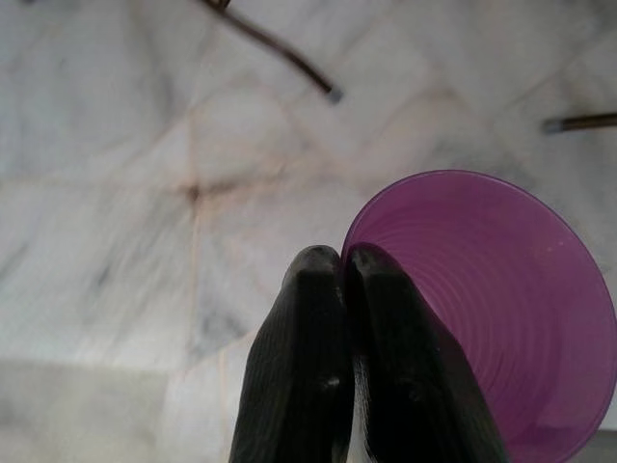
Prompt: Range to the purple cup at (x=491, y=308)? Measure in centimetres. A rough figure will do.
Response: about 13 cm

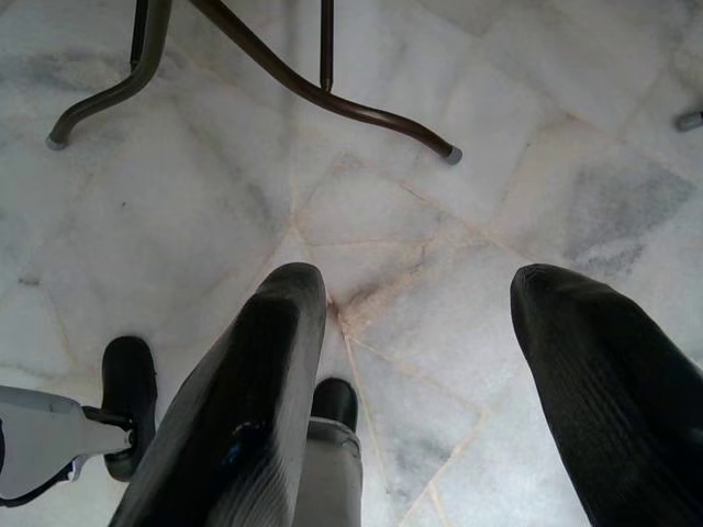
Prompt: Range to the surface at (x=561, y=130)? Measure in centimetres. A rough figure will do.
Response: about 73 cm

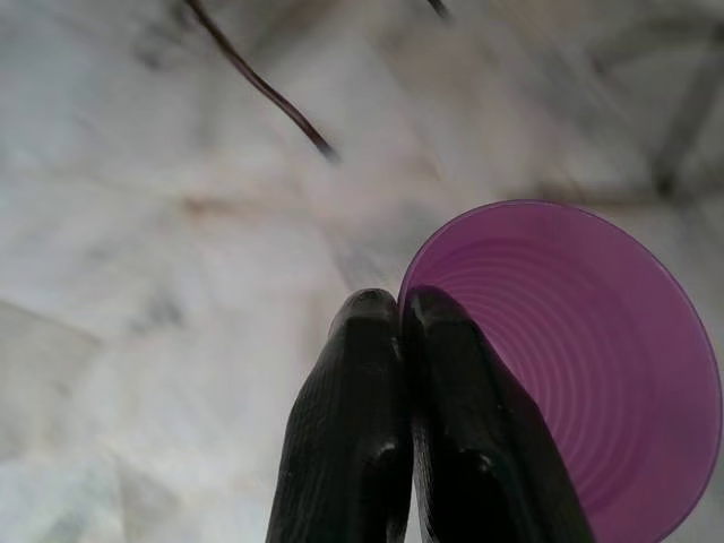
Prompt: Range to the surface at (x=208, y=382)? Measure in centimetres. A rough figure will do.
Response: about 82 cm

